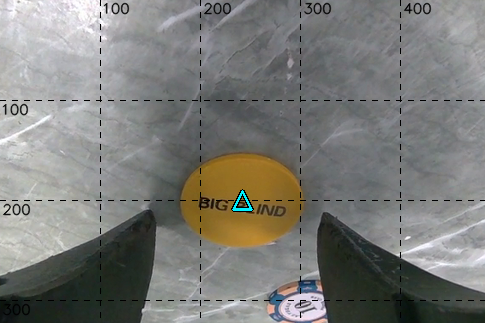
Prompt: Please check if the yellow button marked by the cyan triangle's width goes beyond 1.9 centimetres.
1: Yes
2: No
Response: 1: Yes

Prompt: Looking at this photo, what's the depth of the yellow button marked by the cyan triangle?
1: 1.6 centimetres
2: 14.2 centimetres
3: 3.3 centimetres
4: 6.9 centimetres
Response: 2: 14.2 centimetres

